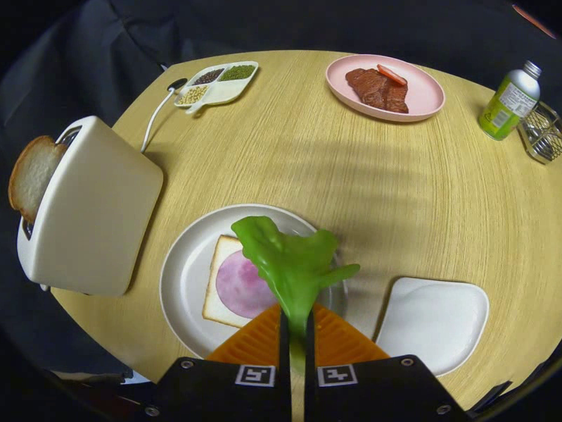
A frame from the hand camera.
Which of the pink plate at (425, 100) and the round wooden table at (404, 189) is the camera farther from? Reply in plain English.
Ranking the pink plate at (425, 100) and the round wooden table at (404, 189) by depth, the farther comes out as the pink plate.
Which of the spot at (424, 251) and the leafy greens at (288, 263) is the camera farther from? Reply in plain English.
Ranking the spot at (424, 251) and the leafy greens at (288, 263) by depth, the farther comes out as the spot at (424, 251).
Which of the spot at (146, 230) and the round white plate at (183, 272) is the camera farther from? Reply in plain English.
Ranking the spot at (146, 230) and the round white plate at (183, 272) by depth, the farther comes out as the spot at (146, 230).
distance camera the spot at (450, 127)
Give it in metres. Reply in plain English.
The spot at (450, 127) sits 0.275 metres from the camera.
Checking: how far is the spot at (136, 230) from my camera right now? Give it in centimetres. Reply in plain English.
The camera sees the spot at (136, 230) at a depth of 27.1 centimetres.
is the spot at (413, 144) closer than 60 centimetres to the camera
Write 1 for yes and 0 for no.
1
